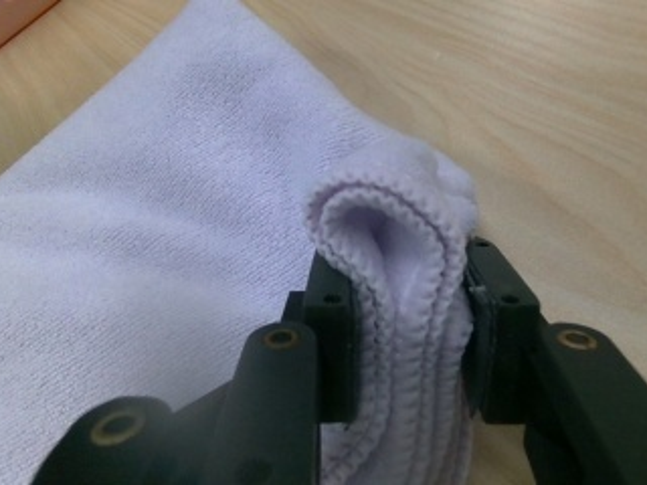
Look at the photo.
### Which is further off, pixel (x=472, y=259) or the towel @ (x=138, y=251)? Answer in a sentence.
In this photo, of pixel (x=472, y=259) and the towel @ (x=138, y=251), the more distant one is the towel @ (x=138, y=251).

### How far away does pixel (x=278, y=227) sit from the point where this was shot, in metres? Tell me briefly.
Measured from the camera, pixel (x=278, y=227) is 0.144 m away.

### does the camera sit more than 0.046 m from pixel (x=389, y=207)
Yes.

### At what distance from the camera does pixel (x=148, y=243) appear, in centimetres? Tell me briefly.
Looking through the camera, pixel (x=148, y=243) is about 15.4 cm away.

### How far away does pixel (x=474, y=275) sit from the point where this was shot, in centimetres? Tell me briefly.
Measured from the camera, pixel (x=474, y=275) is 8.3 cm away.

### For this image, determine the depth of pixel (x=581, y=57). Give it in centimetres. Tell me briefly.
The depth of pixel (x=581, y=57) is 13.6 cm.

